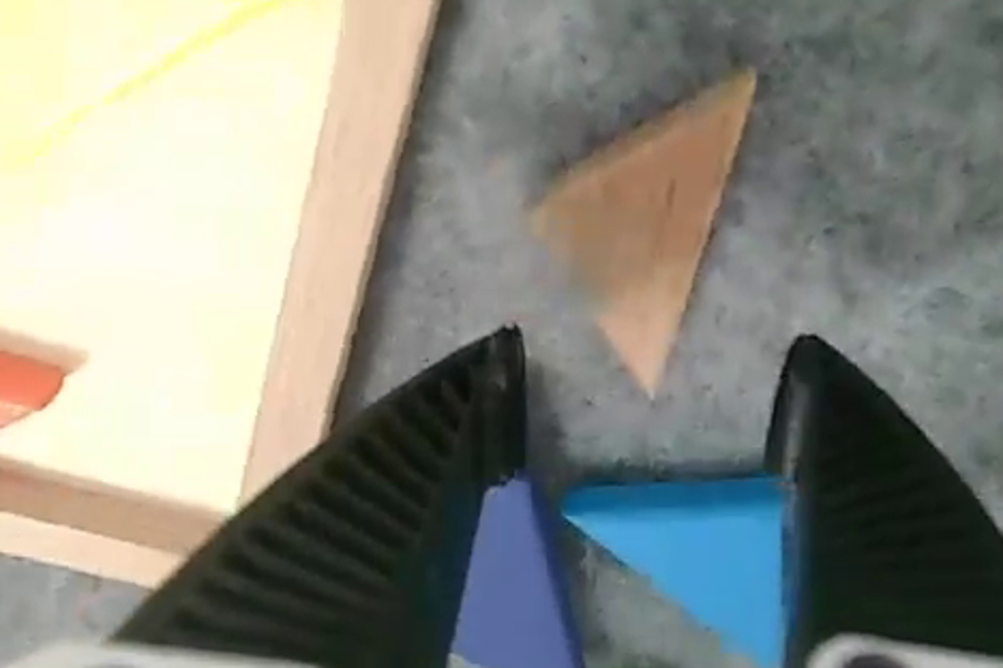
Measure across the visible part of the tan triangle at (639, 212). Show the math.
Physical size ≈ 2.1 cm
Opposite edges: (558, 186), (707, 235)
Size in pixels = √((707 − 558)² + (235 − 186)²) = 157 px
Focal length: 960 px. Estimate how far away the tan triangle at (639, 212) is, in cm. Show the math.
Depth = focal length × physical size / size in pixels = 960 × 2.1 / 157 = 12.8 cm
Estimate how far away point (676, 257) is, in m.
0.132
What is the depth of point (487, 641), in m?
0.159
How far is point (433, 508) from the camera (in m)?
0.095
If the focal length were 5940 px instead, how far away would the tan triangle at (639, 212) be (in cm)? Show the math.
Depth = focal length × physical size / size in pixels = 5940 × 2.1 / 157 = 79.5 cm
